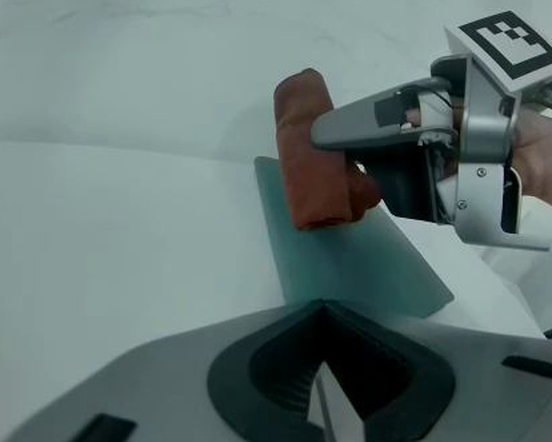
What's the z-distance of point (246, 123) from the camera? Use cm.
around 22.6 cm
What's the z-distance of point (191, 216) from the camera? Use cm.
around 16.8 cm
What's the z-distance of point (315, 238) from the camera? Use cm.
around 16.8 cm
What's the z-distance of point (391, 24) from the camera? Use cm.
around 15.3 cm
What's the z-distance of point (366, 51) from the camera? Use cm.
around 17.8 cm
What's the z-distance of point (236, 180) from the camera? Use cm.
around 22.2 cm
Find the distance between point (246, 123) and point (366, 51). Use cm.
around 17.2 cm
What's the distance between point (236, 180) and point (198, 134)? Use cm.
around 7.5 cm
